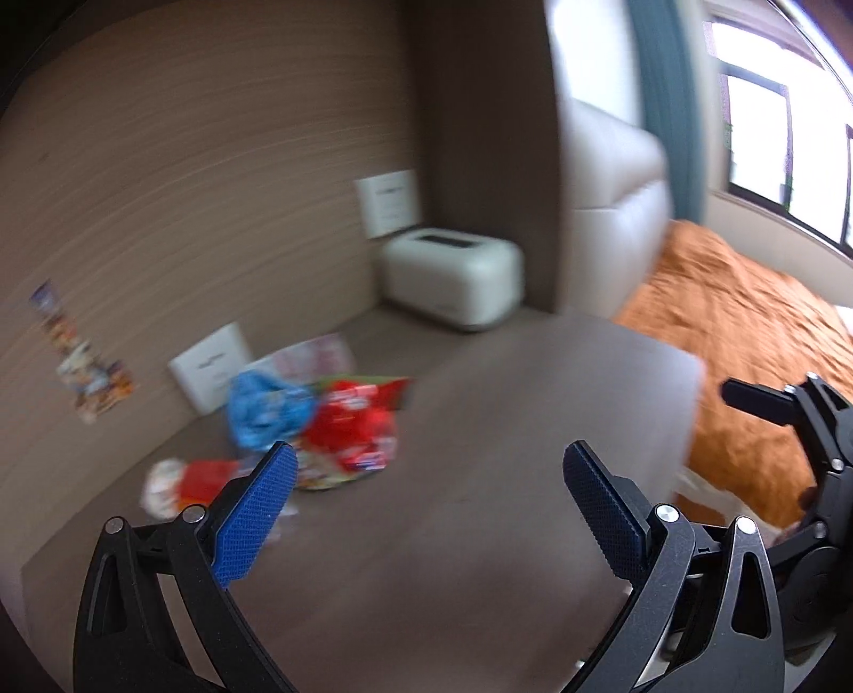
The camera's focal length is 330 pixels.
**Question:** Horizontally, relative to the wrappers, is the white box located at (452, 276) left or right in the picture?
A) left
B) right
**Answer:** B

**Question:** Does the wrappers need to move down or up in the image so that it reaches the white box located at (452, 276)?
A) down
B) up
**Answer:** B

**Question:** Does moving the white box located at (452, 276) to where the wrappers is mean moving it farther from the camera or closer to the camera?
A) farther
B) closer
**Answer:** B

